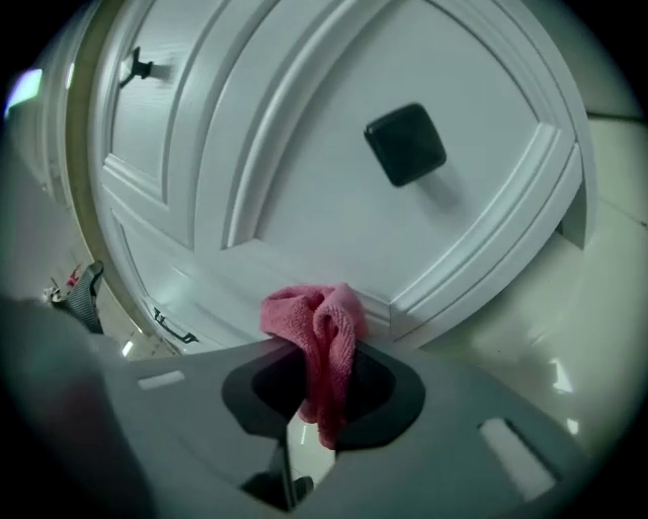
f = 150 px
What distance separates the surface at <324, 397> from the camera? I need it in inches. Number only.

3.2

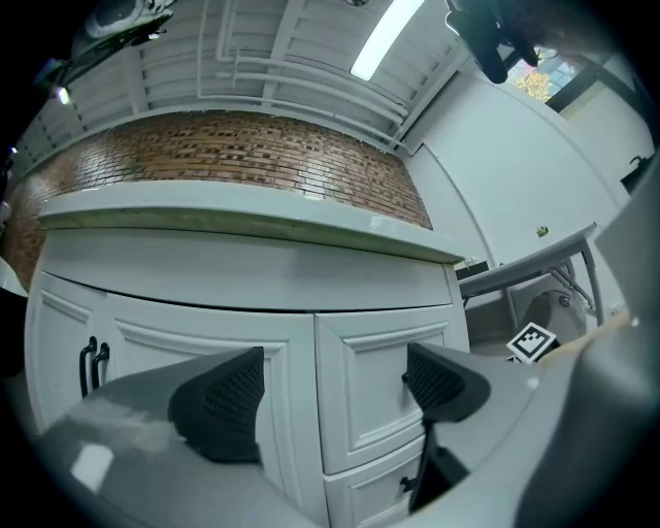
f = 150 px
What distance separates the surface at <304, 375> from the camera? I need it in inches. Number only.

5.8

